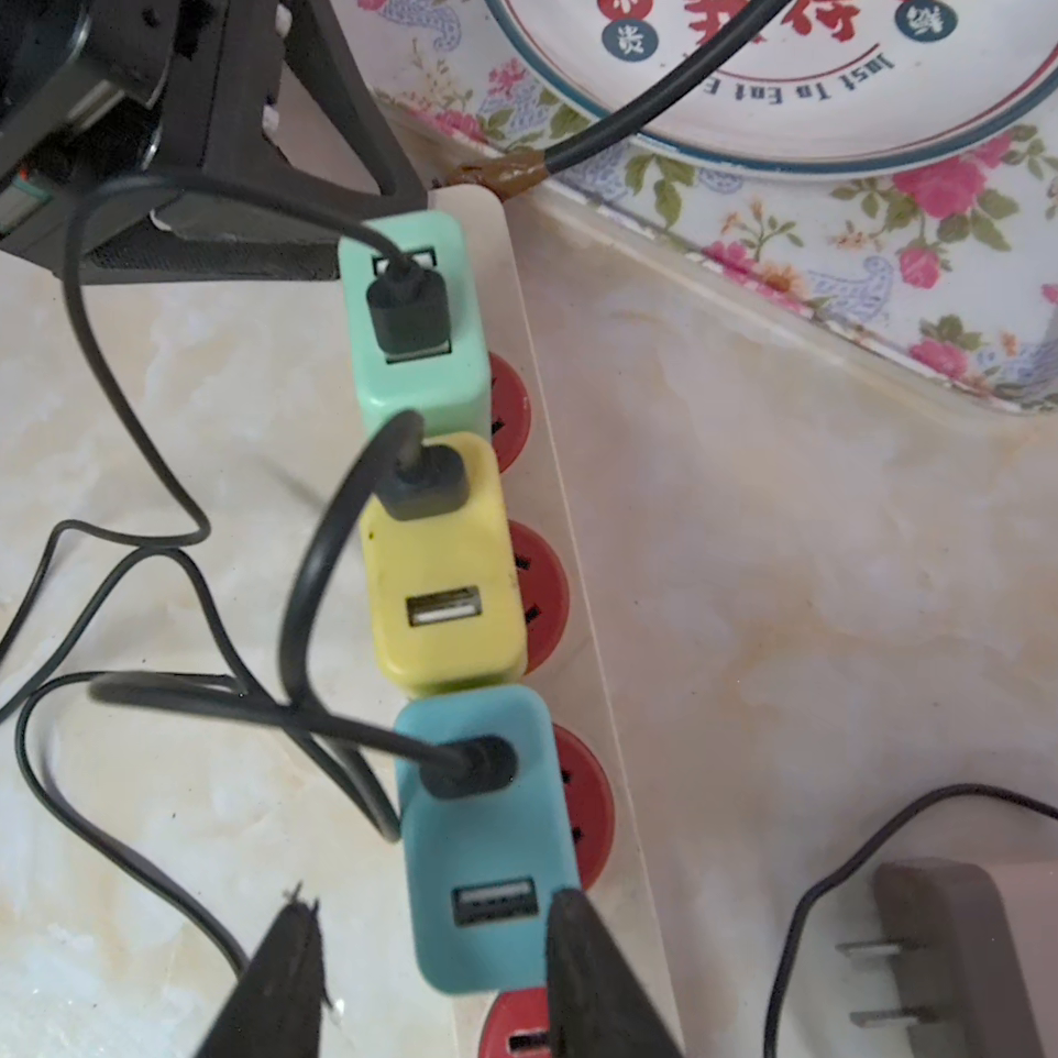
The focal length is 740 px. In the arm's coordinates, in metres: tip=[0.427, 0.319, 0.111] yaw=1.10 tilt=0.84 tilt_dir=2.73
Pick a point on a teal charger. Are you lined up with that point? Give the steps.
Teal charger: at (476, 836)
Spot straight below the gripper: (443, 929)
Offset right in the picture ≈ 0.005 m
Offset up in the picture ≈ 0.012 m
Picture right, in the arm's axes = (cos(yaw), sin(yaw)) = (cos(1.10), sin(1.10)) = (0.454, 0.891)
Picture up, in the arm's axes = (-sin(yaw), cos(yaw)) = (-0.891, 0.454)
Move = offset right × picture right + offset up × picture up = 0.005 × (0.454, 0.891) + 0.012 × (-0.891, 0.454) = (-0.008, 0.010) m
Goal = tip + move = (0.427, 0.319) + (-0.008, 0.010) = (0.419, 0.329) m
Distance to move = √((-0.008)² + 0.010²) = 0.013 m
Lined up (within 0.02 m)? 0.013 < 0.02, so yes
